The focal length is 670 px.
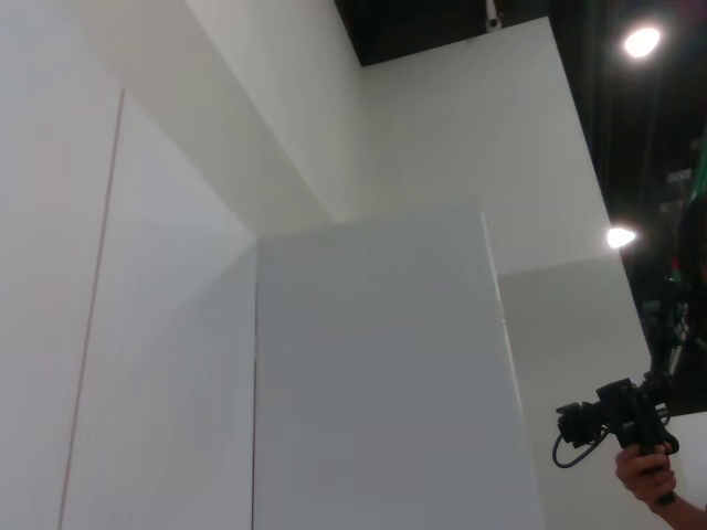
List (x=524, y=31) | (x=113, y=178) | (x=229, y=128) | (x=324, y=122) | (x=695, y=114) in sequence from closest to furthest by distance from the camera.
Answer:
1. (x=113, y=178)
2. (x=229, y=128)
3. (x=324, y=122)
4. (x=524, y=31)
5. (x=695, y=114)

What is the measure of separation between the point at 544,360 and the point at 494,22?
1238 mm

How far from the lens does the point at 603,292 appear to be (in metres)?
1.899

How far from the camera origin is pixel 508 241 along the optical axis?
2009 millimetres

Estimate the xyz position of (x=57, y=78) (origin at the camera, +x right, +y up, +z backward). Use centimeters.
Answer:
(-29.7, 19.6, -70.2)

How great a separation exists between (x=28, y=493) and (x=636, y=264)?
14.411 ft

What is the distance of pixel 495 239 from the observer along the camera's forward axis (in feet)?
6.624

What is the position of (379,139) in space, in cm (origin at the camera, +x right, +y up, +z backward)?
(11.6, 44.9, -234.4)

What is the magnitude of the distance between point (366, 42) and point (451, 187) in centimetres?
72.0

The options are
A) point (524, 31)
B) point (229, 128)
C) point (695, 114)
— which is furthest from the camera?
point (695, 114)

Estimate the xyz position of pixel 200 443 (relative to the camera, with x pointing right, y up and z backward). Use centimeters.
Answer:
(-17.6, -21.3, -81.9)

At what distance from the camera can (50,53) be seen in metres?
0.698

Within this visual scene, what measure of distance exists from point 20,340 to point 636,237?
14.691 feet

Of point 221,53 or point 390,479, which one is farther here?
point 221,53

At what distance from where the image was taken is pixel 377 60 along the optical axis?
2533mm

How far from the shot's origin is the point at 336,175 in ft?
6.239

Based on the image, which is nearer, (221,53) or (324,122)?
(221,53)

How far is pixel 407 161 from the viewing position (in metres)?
2.264

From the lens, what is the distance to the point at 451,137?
225.3cm

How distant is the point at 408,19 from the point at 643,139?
2262mm

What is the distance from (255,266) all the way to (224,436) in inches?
12.49

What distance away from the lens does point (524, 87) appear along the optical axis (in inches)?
89.14
